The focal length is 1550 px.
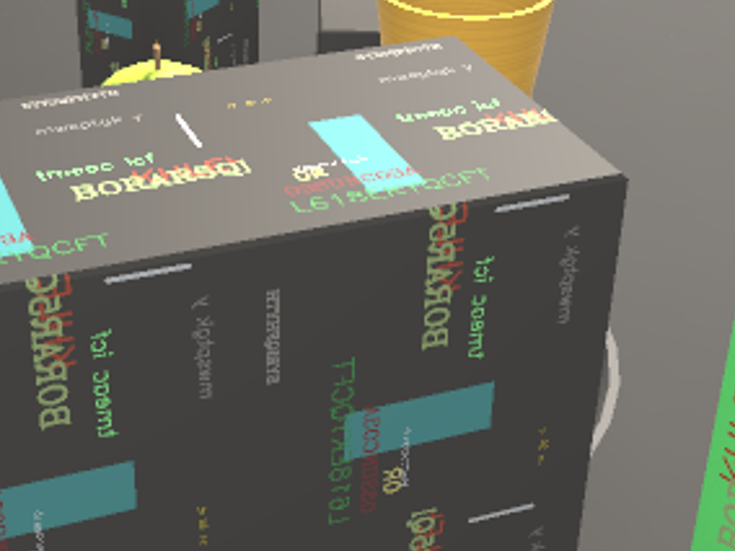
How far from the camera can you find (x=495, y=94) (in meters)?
0.26

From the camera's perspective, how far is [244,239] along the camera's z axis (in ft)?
0.72

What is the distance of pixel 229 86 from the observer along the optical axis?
264mm

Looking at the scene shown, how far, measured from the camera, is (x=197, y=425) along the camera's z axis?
0.23 meters

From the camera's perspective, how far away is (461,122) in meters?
0.25
